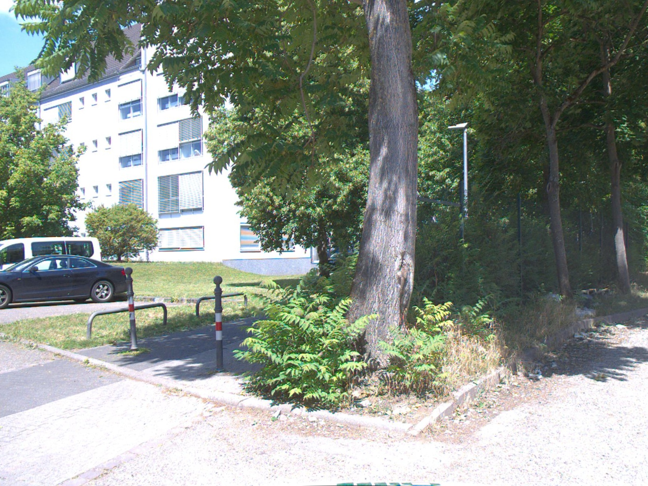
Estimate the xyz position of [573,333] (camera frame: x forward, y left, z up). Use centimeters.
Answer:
(955, -370, -128)

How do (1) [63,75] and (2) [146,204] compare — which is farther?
(2) [146,204]

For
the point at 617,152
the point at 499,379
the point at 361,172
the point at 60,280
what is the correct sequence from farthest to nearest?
1. the point at 361,172
2. the point at 60,280
3. the point at 617,152
4. the point at 499,379

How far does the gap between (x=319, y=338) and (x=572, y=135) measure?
14.0 metres

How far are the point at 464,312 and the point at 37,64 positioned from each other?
5715 millimetres

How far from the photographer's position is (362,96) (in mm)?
6889

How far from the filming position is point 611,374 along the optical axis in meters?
6.90

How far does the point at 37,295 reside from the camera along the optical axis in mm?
17815

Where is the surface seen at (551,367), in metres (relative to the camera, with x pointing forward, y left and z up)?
(7.39, -2.60, -1.36)

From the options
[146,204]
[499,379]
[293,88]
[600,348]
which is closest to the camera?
[499,379]

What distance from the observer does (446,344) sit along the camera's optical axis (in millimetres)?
6402

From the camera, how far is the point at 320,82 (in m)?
8.38

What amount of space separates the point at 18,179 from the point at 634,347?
24569 mm

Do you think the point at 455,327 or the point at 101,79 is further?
the point at 101,79

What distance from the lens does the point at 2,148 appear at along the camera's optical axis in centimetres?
2639

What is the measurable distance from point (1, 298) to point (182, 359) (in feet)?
36.1

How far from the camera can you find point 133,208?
37.0 metres

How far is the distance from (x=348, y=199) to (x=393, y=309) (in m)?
16.0

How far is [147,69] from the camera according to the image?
26.5 ft

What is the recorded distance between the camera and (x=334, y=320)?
19.1ft

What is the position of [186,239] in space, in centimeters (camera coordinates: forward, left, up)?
(3951, 821, 19)

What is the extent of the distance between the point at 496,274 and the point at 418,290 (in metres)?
2.69

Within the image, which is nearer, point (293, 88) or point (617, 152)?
point (293, 88)
